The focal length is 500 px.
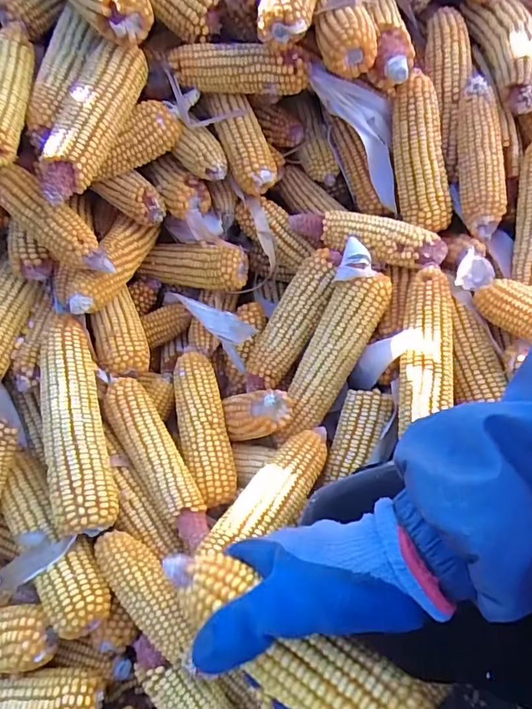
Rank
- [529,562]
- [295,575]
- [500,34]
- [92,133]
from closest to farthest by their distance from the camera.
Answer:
[529,562] < [295,575] < [92,133] < [500,34]

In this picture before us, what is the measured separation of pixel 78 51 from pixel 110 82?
67mm

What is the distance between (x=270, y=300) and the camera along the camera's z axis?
2.144ft

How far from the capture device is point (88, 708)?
434mm

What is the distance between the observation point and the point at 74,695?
1.433ft

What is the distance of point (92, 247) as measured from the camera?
517 millimetres

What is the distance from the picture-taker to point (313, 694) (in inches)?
10.96

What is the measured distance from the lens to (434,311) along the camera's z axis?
0.51 metres

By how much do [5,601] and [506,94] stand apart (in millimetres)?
726

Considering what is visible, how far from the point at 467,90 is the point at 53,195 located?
0.44 m

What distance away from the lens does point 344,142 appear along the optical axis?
61.5 cm

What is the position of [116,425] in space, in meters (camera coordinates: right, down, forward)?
(-0.159, 0.075, 0.532)

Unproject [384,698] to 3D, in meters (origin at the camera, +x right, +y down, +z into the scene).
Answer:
(0.064, 0.187, 0.272)

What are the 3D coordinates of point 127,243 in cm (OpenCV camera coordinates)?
(-16.1, -12.8, 57.9)

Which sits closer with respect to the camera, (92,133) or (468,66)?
(92,133)

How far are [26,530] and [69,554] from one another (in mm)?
51

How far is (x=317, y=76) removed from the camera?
54.4cm

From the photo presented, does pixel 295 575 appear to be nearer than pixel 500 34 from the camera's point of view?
Yes

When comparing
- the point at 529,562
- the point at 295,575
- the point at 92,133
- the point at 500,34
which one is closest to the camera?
the point at 529,562

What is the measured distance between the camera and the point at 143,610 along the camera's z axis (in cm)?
44.8

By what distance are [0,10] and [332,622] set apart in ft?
2.25

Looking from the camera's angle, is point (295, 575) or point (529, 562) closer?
point (529, 562)

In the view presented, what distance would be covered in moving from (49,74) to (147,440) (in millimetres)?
395
